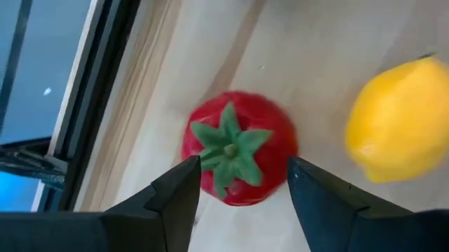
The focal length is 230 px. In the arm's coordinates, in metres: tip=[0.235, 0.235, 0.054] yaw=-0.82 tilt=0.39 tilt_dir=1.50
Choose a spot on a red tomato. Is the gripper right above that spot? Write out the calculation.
Red tomato: pixel (238, 148)
Going straight down, the gripper lands at: (246, 167)
Offset right in the picture ≈ -0.004 m
Offset up in the picture ≈ 0.009 m
Picture right, in the arm's axes = (cos(yaw), sin(yaw)) = (cos(-0.82), sin(-0.82)) = (0.682, -0.731)
Picture up, in the arm's axes = (-sin(yaw), cos(yaw)) = (0.731, 0.682)
Move = offset right × picture right + offset up × picture up = -0.004 × (0.682, -0.731) + 0.009 × (0.731, 0.682) = (0.004, 0.009) m
New position = tip + move = (0.235, 0.235) + (0.004, 0.009) = (0.239, 0.244) m
Distance to move = √(0.004² + 0.009²) = 0.010 m
Lined up (within 0.02 m)? 0.010 < 0.02, so yes
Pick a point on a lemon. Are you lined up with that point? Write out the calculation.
Lemon: pixel (402, 120)
Going straight down, the gripper lands at: (246, 167)
Offset right in the picture ≈ 0.072 m
Offset up in the picture ≈ 0.023 m
Picture right, in the arm's axes = (cos(yaw), sin(yaw)) = (cos(-0.82), sin(-0.82)) = (0.682, -0.731)
Picture up, in the arm's axes = (-sin(yaw), cos(yaw)) = (0.731, 0.682)
Move = offset right × picture right + offset up × picture up = 0.072 × (0.682, -0.731) + 0.023 × (0.731, 0.682) = (0.066, -0.037) m
New position = tip + move = (0.235, 0.235) + (0.066, -0.037) = (0.301, 0.198) m
Distance to move = √(0.066² + (-0.037)²) = 0.076 m
Lined up (within 0.02 m)? 0.076 ≥ 0.02, so no
